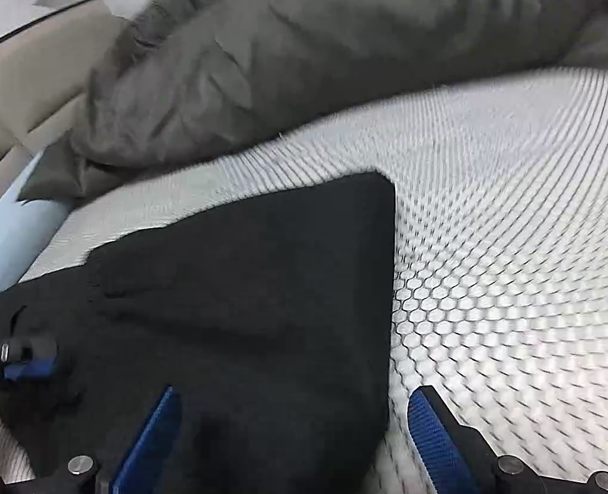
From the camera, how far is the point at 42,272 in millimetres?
605

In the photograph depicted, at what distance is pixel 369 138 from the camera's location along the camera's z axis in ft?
1.336

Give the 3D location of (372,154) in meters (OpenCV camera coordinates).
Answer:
(0.073, -0.099, 0.377)

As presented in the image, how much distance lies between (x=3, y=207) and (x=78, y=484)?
98.2 centimetres

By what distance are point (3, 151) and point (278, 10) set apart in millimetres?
1222

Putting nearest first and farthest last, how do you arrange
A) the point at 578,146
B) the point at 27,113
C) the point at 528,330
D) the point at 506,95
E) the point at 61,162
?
the point at 528,330 → the point at 578,146 → the point at 506,95 → the point at 61,162 → the point at 27,113

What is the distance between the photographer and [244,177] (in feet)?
1.559

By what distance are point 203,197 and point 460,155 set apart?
0.335 metres

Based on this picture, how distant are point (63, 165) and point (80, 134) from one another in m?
0.106

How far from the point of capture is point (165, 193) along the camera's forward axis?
0.568m

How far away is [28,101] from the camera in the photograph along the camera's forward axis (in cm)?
111.1

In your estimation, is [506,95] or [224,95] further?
[224,95]

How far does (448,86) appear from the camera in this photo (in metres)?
0.444

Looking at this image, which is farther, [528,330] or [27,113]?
[27,113]

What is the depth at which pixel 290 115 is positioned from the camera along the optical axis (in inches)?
21.55

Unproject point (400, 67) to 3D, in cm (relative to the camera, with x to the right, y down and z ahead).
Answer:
(13.6, -25.7, 45.8)

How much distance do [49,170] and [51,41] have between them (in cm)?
109.6

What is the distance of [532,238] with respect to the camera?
213 mm

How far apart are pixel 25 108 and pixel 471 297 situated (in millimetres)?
1654

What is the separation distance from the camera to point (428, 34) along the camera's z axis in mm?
413

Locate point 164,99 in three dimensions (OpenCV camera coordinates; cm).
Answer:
(-26.0, -28.8, 62.0)

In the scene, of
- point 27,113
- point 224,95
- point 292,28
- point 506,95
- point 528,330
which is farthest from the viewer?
point 27,113
